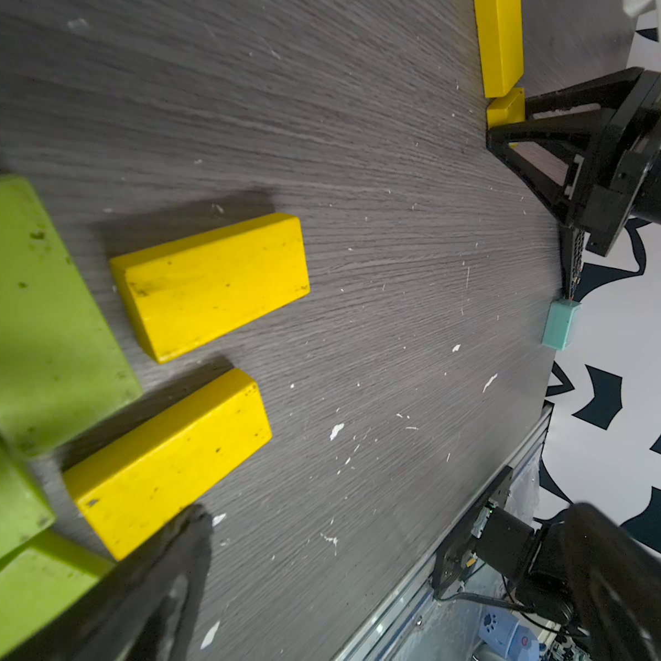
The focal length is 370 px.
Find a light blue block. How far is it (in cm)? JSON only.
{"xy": [564, 310], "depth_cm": 50.9}
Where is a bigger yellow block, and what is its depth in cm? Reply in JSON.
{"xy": [505, 74], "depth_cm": 23.2}
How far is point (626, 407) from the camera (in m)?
0.629
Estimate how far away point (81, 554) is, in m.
0.116
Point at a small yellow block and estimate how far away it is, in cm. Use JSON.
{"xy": [130, 487], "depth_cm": 11.6}
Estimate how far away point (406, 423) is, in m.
0.278
